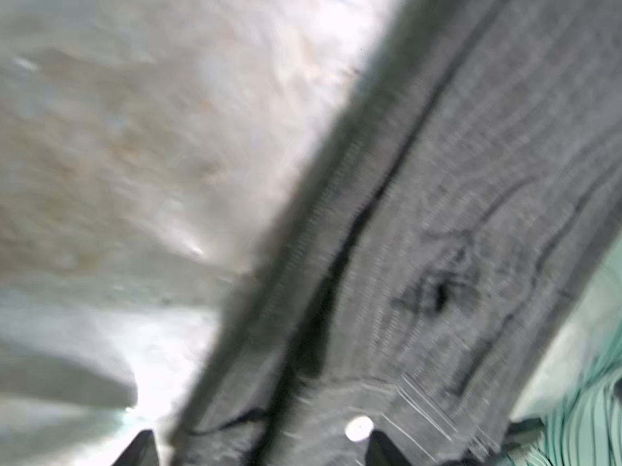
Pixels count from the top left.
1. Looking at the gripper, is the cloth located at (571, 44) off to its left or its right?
The lateral correction needed for the cloth located at (571, 44) is to the right.
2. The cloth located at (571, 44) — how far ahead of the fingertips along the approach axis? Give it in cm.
The cloth located at (571, 44) lies ahead of the gripper tips, along the gripper axis, by 5.4 cm.
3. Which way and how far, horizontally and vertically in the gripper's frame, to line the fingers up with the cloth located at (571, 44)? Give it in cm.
The sideways and vertical offset from the gripper's axis to the cloth located at (571, 44) is 9.1 cm to the right and 8.8 cm up.
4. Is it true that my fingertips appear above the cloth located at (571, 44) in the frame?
No.
